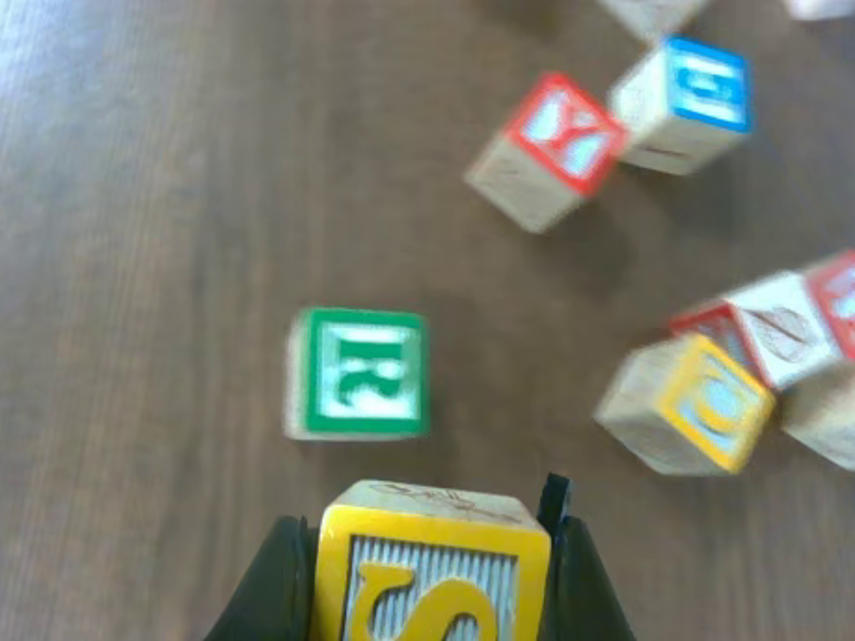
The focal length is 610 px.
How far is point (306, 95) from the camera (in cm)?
19.2
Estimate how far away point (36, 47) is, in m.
0.172
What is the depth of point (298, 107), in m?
0.190
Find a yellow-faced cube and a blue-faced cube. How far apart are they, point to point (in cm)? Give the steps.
Yellow-faced cube: at (431, 552), depth ≈ 7.5 cm
Blue-faced cube: at (680, 101), depth ≈ 19.3 cm
Gap across the image ≈ 13.4 cm
Depth gap = 19.3 − 7.5 = 11.8 cm
Distance = √(gap across the image² + depth gap²) = √(13.4² + 11.8²) = 17.9 cm
